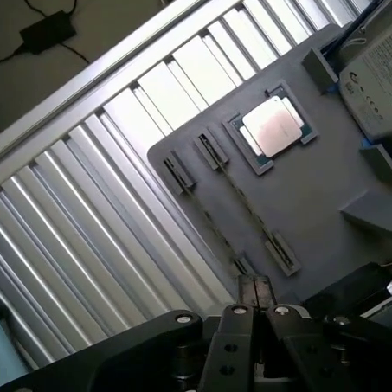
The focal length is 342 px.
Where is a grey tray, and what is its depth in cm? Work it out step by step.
Pixel: (330, 183)
Edges: (208, 244), (361, 139)
Span in the image = √((361 - 208)² + (244 - 139)²) = 186 px
Physical span ≈ 16.7 cm
Depth = focal length · physical span / span in the image = 342 · 16.7 / 186 = 30.7 cm
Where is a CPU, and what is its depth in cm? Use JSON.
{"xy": [274, 128], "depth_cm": 28.8}
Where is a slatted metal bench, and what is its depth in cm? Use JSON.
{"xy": [123, 194], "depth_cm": 31.9}
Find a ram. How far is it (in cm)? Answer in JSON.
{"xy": [244, 203], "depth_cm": 30.5}
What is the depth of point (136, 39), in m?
0.308
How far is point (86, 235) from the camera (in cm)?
32.2
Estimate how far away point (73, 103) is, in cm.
31.8
